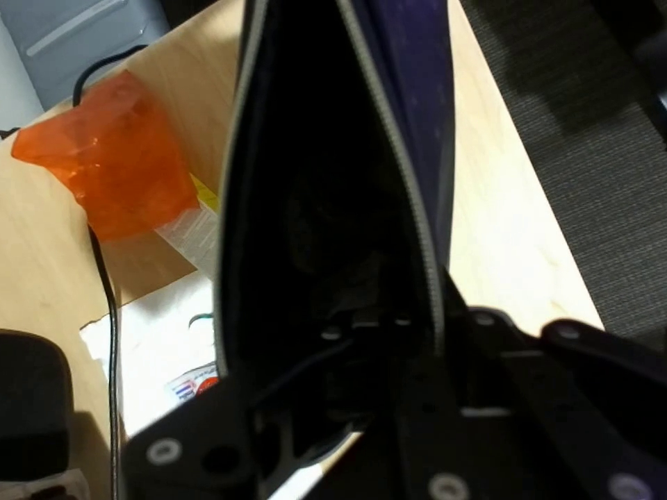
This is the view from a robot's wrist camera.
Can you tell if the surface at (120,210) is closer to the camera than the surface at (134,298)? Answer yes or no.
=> Yes
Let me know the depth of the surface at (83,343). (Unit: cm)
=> Relative to the camera, the surface at (83,343) sits at a depth of 52.1 centimetres.
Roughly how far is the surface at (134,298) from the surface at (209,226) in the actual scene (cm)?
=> As the crow flies, the surface at (134,298) to the surface at (209,226) is 12.9 centimetres.
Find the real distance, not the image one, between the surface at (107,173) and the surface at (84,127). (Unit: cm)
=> The surface at (107,173) and the surface at (84,127) sit about 4.2 centimetres from each other.
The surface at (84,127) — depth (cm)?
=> The z-distance from the camera to the surface at (84,127) is 40.9 centimetres.
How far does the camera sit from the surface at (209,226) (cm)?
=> The surface at (209,226) has a depth from the camera of 43.7 centimetres.
